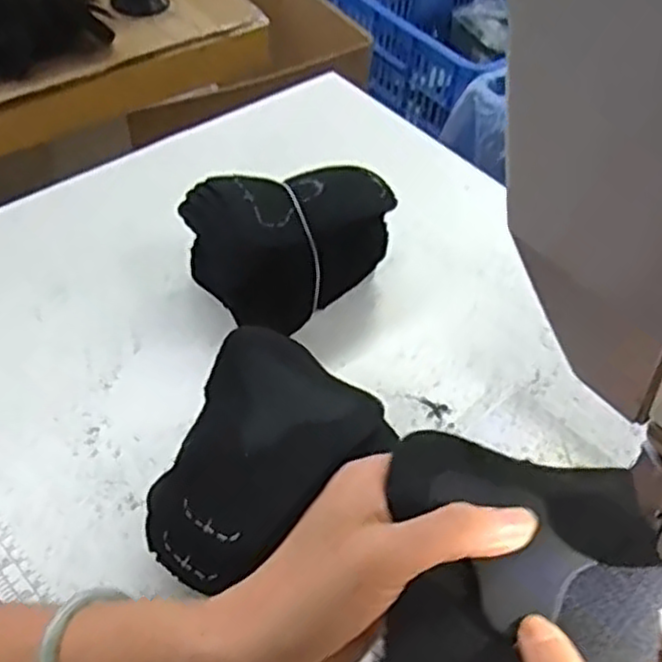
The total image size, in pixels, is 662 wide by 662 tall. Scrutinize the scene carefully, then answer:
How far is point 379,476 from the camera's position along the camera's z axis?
0.881 ft

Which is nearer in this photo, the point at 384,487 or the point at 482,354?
the point at 384,487

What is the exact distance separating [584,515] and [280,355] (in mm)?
219

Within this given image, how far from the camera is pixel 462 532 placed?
24.6cm

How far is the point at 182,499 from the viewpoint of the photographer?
402 mm

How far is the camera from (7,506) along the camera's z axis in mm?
440

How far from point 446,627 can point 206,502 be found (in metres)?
0.193

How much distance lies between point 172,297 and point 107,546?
214 millimetres

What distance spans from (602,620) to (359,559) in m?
0.083

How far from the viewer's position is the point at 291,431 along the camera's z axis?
40.9 centimetres

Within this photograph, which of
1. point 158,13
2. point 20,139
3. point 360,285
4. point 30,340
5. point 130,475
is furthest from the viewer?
point 158,13

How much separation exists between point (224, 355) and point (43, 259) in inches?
8.92

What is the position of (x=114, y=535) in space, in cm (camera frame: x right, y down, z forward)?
(-13.2, 12.5, 43.0)

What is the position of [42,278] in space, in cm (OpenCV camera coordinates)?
(-22.0, -3.6, 57.1)

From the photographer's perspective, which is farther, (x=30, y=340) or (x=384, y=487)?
(x=30, y=340)

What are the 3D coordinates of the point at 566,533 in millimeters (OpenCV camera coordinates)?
(85, 73, 257)

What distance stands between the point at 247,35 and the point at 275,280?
41.5cm

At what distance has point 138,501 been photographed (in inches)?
17.72

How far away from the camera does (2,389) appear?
502 mm

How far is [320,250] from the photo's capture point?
1.785 feet

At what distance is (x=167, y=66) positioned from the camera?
805 millimetres

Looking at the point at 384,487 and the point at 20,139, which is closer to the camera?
the point at 384,487

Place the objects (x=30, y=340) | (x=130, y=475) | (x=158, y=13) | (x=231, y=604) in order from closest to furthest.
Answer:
1. (x=231, y=604)
2. (x=130, y=475)
3. (x=30, y=340)
4. (x=158, y=13)
